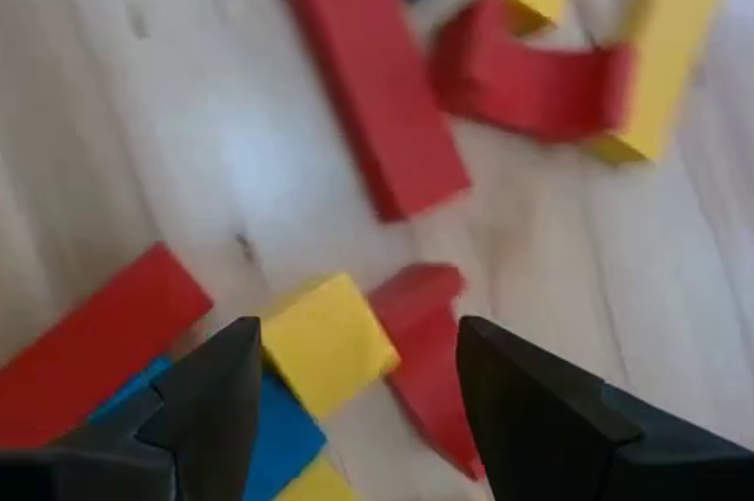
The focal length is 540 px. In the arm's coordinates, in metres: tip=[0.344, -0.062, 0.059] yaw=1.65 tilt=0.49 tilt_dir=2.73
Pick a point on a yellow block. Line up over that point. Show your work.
Yellow block: pixel (325, 343)
Spot straight below the gripper: (310, 325)
Gap right in the picture ≈ 0.005 m
Gap up in the picture ≈ -0.005 m
Picture right, in the arm's axes = (cos(yaw), sin(yaw)) = (cos(1.65), sin(1.65)) = (-0.079, 0.997)
Picture up, in the arm's axes = (-sin(yaw), cos(yaw)) = (-0.997, -0.079)
Move = gap right × picture right + gap up × picture up = 0.005 × (-0.079, 0.997) + (-0.005) × (-0.997, -0.079) = (0.005, 0.005) m
Target = tip + move = (0.344, -0.062) + (0.005, 0.005) = (0.349, -0.057) m
Distance to move = √(0.005² + 0.005²) = 0.007 m
Lined up before moving (within 0.02 m)? 0.007 < 0.02, so yes
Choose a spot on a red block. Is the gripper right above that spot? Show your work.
Red block: pixel (429, 363)
Spot straight below the gripper: (310, 325)
Gap right in the picture ≈ 0.045 m
Gap up in the picture ≈ -0.015 m
Picture right, in the arm's axes = (cos(yaw), sin(yaw)) = (cos(1.65), sin(1.65)) = (-0.079, 0.997)
Picture up, in the arm's axes = (-sin(yaw), cos(yaw)) = (-0.997, -0.079)
Move = gap right × picture right + gap up × picture up = 0.045 × (-0.079, 0.997) + (-0.015) × (-0.997, -0.079) = (0.011, 0.046) m
Target = tip + move = (0.344, -0.062) + (0.011, 0.046) = (0.355, -0.016) m
Distance to move = √(0.011² + 0.046²) = 0.047 m
Lined up (within 0.02 m)? 0.047 ≥ 0.02, so no
